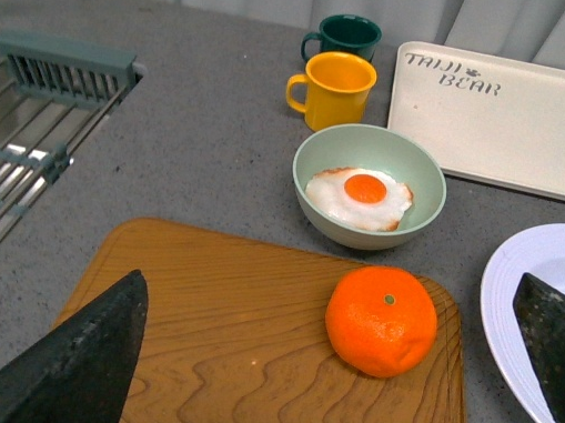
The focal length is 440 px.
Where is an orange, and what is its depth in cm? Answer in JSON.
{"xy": [381, 314], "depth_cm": 28.4}
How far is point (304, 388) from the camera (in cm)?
30.6
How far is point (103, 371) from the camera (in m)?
0.080
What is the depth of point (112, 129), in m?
0.491
